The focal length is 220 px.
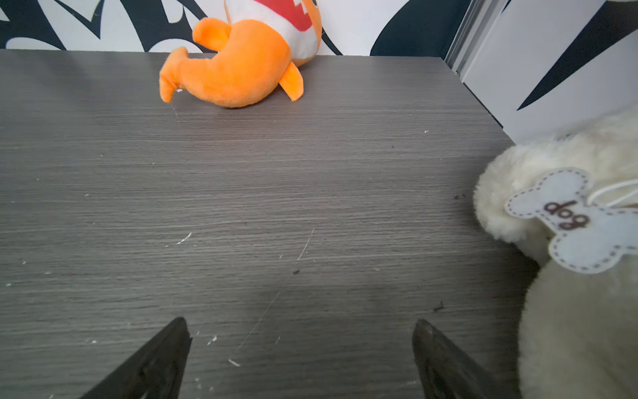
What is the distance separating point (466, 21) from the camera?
36.4 cm

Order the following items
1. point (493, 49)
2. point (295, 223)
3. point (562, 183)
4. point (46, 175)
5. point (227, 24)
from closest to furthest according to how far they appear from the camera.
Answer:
point (562, 183), point (295, 223), point (46, 175), point (227, 24), point (493, 49)

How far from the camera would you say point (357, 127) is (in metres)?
0.262

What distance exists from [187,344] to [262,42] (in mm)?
261

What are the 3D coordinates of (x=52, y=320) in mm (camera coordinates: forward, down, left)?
(138, 69, 159)

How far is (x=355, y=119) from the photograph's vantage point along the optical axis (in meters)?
0.272

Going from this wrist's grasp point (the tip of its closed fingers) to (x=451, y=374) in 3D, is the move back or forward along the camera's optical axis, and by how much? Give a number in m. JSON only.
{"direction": "back", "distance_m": 0.025}

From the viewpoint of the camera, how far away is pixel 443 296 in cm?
15.2

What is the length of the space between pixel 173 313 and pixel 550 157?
248 millimetres

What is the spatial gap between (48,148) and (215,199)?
0.193 meters

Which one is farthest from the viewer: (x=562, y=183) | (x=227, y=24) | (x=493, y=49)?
(x=493, y=49)

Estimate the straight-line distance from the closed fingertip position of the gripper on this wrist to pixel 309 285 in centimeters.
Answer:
5.9

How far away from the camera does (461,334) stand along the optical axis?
13.9cm

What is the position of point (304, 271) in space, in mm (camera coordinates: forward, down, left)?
(160, 47, 3)

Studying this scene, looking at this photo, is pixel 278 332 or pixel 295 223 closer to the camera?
pixel 278 332

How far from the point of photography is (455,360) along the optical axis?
2.71 inches

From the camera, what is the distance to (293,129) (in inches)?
10.00

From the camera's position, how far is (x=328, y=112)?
0.278 m

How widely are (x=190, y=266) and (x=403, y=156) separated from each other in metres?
0.218

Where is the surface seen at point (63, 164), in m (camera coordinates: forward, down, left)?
(0.214, -0.034, 0.235)

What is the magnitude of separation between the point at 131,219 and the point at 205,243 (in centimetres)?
6.8

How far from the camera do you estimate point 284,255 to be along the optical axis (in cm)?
16.6

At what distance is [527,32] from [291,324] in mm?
442

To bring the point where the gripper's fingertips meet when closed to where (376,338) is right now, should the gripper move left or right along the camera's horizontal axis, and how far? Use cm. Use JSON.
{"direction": "right", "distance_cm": 4.1}

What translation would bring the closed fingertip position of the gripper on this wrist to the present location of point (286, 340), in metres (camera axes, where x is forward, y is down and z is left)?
(0.040, 0.028, 0.013)

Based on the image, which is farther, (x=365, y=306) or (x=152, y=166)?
(x=152, y=166)
